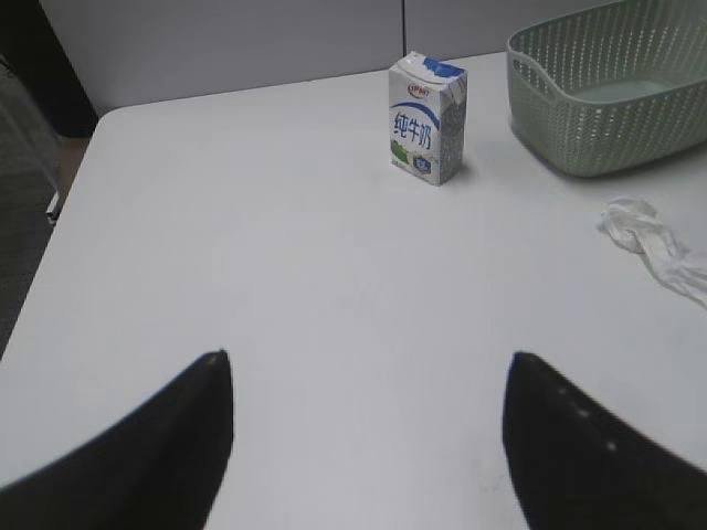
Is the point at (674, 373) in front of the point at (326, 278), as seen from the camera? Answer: yes
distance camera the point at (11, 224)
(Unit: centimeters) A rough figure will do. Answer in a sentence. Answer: That's 162 cm.
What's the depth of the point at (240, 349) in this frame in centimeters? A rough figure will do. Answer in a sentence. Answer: It's 41 cm away.
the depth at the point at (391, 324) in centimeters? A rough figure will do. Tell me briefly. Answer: 41 cm from the camera.
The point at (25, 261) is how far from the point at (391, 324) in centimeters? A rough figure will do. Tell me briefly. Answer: Roughly 143 cm.
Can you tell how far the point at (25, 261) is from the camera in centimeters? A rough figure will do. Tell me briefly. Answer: 150 cm or so.
